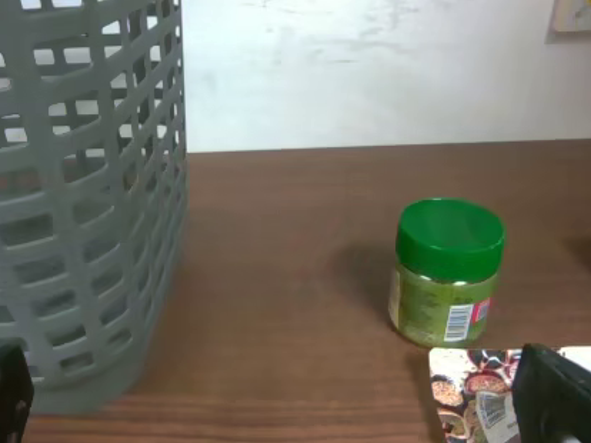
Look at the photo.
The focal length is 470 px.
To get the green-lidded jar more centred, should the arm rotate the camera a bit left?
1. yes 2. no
2

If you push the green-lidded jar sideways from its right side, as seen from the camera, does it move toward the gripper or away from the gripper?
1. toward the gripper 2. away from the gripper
1

